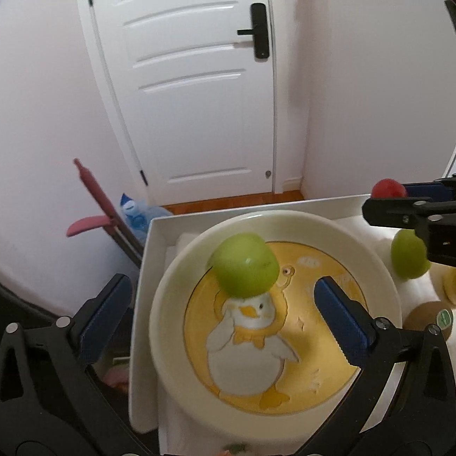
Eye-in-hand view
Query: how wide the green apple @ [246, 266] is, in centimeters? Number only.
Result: 4.6
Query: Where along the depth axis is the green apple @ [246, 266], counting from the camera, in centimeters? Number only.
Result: 14.9
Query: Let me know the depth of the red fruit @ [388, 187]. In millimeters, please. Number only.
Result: 116
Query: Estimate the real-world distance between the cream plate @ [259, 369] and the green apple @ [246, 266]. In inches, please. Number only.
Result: 3.3
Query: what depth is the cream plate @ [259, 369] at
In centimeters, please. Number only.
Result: 13.2
